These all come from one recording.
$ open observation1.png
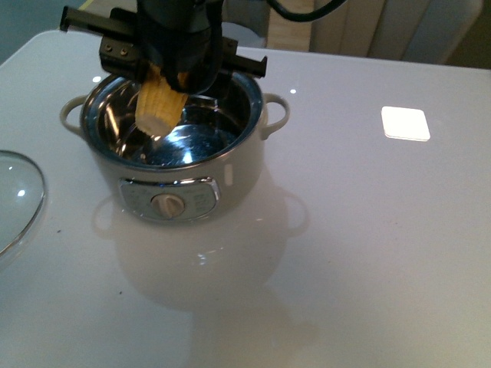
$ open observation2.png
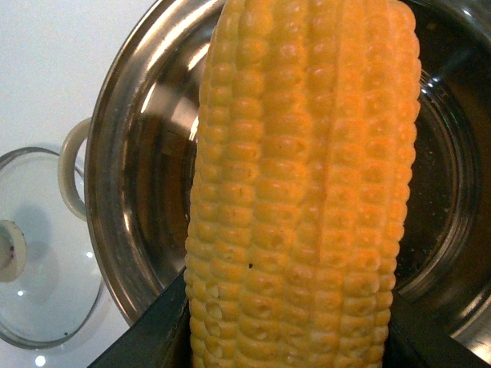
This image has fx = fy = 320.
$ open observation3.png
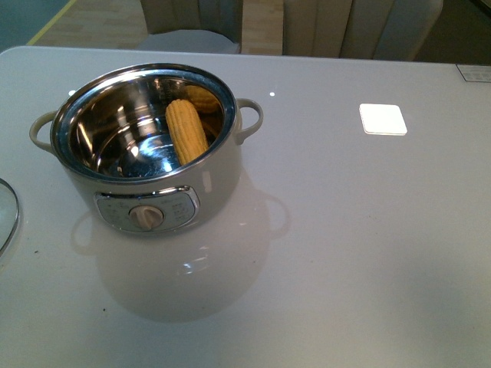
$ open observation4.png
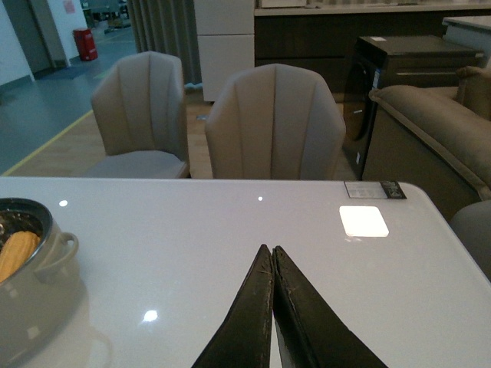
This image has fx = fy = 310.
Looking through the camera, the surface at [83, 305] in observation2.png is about 348 millimeters away.
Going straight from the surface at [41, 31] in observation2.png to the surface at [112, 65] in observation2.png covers 285 millimeters.
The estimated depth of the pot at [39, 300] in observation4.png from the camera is 393 millimeters.
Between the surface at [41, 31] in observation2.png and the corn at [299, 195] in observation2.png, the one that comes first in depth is the corn at [299, 195] in observation2.png.
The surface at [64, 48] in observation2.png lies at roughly 371 millimeters from the camera.
